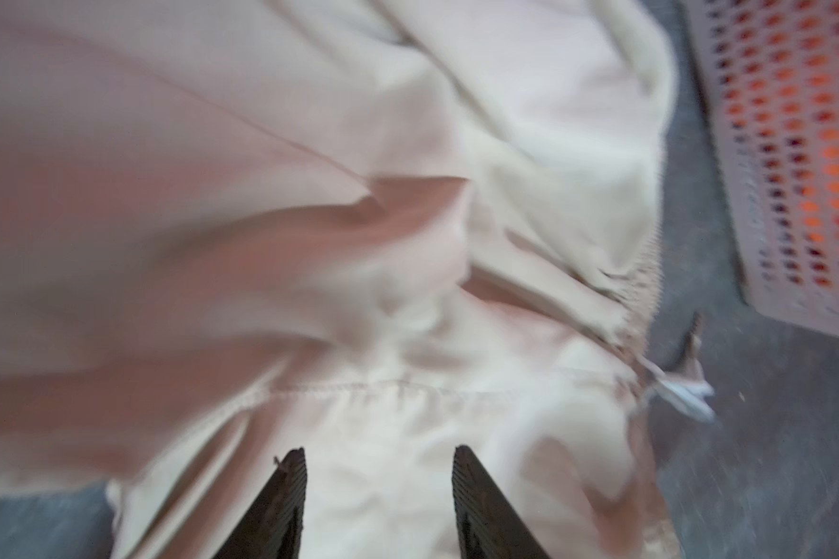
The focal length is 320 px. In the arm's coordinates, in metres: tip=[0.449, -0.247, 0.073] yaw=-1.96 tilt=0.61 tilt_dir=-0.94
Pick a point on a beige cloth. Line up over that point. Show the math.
Beige cloth: at (222, 135)
Where the gripper would land: (338, 414)
Gap right in the image ≈ -0.047 m
Gap up in the image ≈ 0.108 m
Image right, in the arm's axes = (cos(yaw), sin(yaw)) = (cos(-1.96), sin(-1.96)) = (-0.379, -0.925)
Image up, in the arm's axes = (-sin(yaw), cos(yaw)) = (0.925, -0.379)
Move = gap right · image right + gap up · image up = -0.047 · (-0.379, -0.925) + 0.108 · (0.925, -0.379) = (0.118, 0.003) m
Target = tip + move = (0.449, -0.247) + (0.118, 0.003) = (0.567, -0.244) m
Distance to move = √(0.118² + 0.003²) = 0.118 m
Lined up before moving (within 0.02 m)? 0.118 ≥ 0.02, so no
